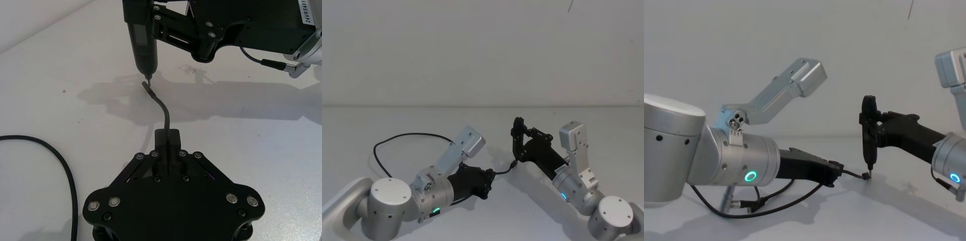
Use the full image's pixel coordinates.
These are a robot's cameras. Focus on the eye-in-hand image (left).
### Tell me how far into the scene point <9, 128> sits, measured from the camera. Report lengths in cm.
24.5 cm

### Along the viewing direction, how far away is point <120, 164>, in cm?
20.8 cm

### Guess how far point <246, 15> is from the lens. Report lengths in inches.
5.5 in

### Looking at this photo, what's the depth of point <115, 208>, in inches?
3.7 in

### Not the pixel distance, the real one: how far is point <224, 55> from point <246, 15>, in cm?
17.2 cm

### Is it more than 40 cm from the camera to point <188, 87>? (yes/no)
no

